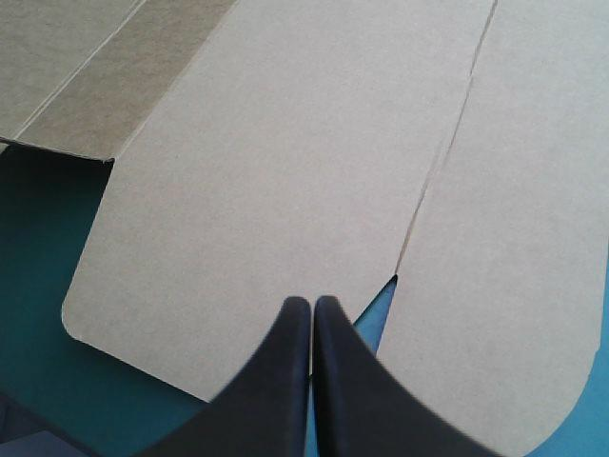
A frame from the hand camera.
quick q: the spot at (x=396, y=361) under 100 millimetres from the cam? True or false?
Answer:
false
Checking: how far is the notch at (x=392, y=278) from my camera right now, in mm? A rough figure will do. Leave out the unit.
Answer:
266
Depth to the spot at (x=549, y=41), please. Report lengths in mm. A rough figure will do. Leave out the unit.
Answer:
354
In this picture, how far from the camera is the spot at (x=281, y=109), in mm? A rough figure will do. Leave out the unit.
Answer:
329
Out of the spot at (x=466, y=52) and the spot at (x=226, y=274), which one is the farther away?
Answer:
spot at (x=466, y=52)
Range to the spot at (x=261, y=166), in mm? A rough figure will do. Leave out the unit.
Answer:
306
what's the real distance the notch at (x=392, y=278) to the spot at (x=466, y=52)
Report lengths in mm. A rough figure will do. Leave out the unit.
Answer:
190
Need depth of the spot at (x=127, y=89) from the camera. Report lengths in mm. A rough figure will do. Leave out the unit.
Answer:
346
